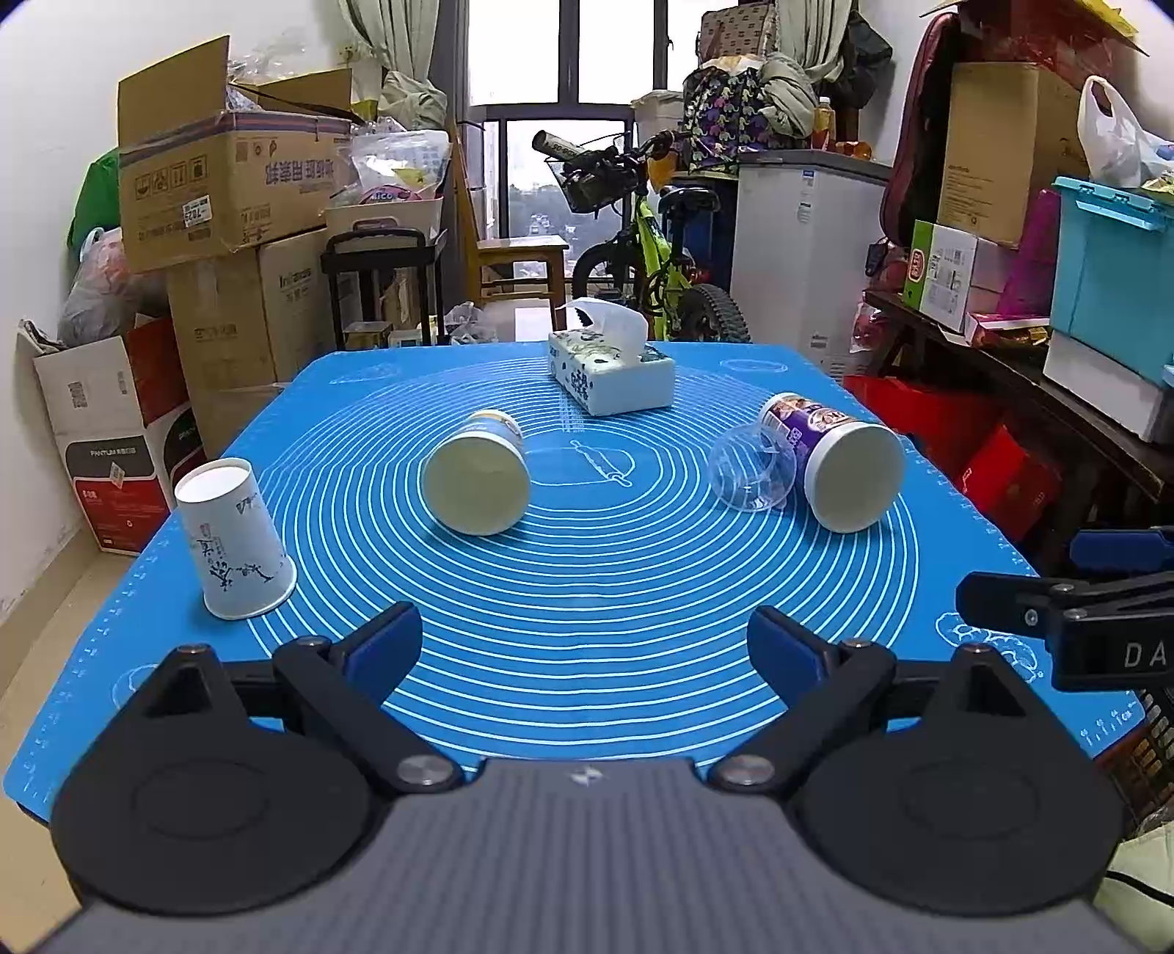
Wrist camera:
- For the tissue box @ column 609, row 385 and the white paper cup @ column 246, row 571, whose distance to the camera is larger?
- The tissue box is more distant.
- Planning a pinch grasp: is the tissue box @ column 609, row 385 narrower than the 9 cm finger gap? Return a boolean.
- True
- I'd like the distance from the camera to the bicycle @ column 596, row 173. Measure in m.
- That's 1.392 m.
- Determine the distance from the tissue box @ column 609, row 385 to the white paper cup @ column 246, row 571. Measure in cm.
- My estimate is 34.4 cm.
